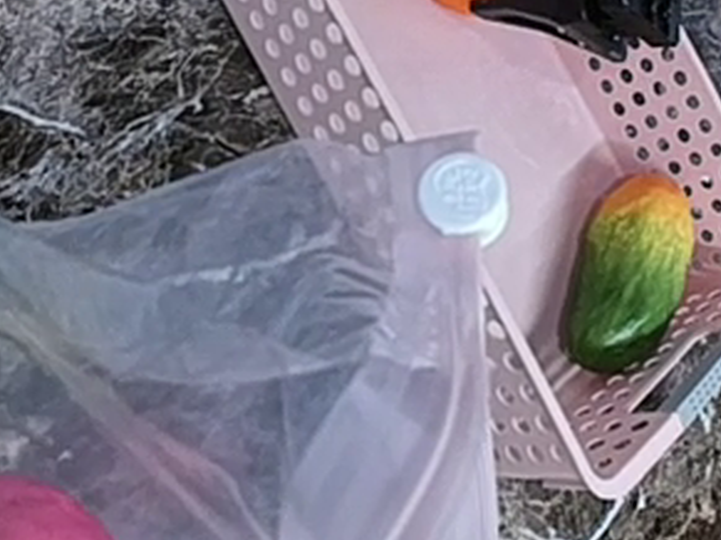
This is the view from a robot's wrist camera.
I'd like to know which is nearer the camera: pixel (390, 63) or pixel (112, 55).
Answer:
pixel (112, 55)
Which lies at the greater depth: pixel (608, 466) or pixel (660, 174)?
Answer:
pixel (660, 174)
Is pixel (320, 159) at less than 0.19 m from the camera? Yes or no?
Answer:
no
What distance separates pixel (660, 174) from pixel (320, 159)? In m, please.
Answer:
0.223 m
